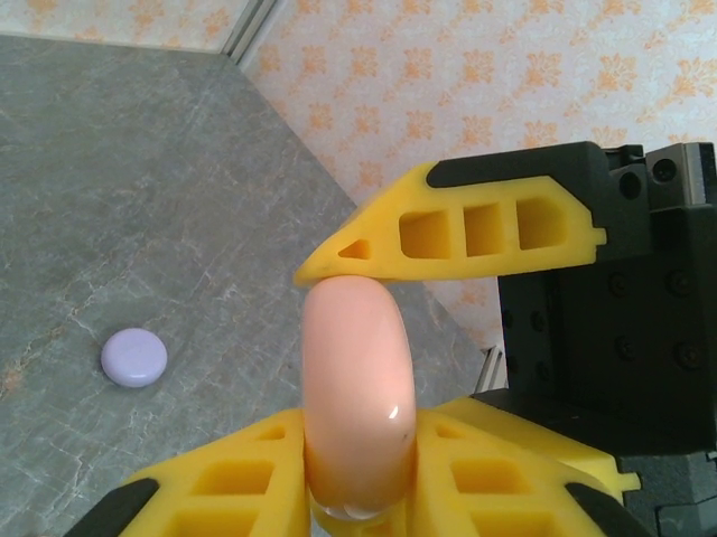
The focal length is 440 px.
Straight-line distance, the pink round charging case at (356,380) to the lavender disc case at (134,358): 32.9 cm.
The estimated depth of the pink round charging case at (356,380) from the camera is 7.3 cm.
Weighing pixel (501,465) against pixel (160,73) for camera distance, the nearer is pixel (501,465).
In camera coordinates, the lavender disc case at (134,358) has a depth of 34.7 cm.
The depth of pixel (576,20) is 59.3 cm.
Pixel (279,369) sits 46.0 cm from the camera.
